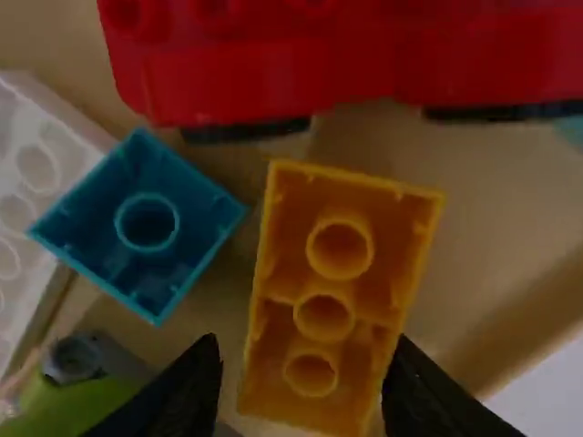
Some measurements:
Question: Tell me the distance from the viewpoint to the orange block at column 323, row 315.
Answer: Depth: 3.1 inches.

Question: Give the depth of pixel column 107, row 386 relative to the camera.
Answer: Roughly 4.2 inches.

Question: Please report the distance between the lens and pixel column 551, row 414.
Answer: Depth: 4.0 inches.

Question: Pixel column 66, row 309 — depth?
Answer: Its depth is about 4.7 inches.

